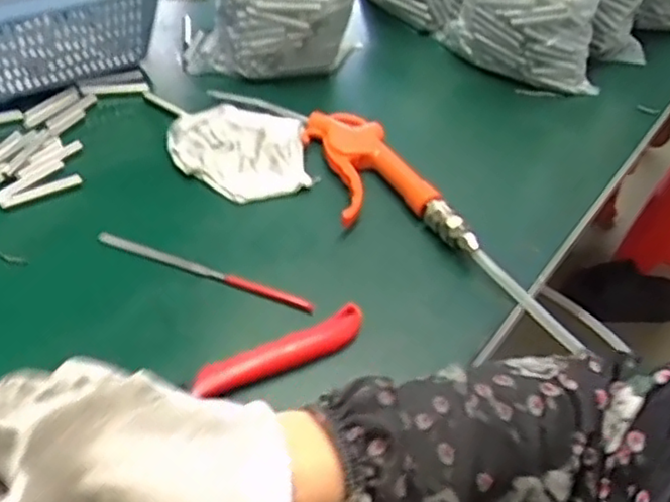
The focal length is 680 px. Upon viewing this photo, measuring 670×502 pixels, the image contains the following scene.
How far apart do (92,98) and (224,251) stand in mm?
227

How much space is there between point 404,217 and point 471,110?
0.973ft

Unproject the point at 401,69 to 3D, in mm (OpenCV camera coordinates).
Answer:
(79, -217, 805)

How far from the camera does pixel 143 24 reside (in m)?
0.606

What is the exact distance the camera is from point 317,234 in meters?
0.514

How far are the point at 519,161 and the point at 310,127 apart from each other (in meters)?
0.316

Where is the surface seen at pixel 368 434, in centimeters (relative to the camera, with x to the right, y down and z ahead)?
(1.4, 7.5, 27.4)

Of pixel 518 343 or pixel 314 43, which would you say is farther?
pixel 314 43

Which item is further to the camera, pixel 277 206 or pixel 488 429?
pixel 277 206

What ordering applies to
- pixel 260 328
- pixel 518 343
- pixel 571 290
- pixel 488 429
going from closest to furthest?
pixel 488 429 < pixel 260 328 < pixel 518 343 < pixel 571 290

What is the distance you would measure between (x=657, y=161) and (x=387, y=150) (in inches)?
57.15

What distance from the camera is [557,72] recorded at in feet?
2.286

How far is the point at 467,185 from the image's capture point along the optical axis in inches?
34.13

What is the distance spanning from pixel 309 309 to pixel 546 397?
18.5 centimetres

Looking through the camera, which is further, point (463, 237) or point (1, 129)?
point (1, 129)

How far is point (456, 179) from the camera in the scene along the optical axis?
870 mm

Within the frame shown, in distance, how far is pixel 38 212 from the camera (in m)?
0.491

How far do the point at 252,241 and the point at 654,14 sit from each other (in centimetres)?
62.0

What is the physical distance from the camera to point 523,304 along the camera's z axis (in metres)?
0.476

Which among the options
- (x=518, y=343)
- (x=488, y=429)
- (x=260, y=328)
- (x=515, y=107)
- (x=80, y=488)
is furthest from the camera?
(x=515, y=107)

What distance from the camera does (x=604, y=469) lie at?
296 mm

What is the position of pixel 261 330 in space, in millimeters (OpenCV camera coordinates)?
(-48, 52, 446)

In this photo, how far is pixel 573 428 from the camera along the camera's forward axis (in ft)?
0.984
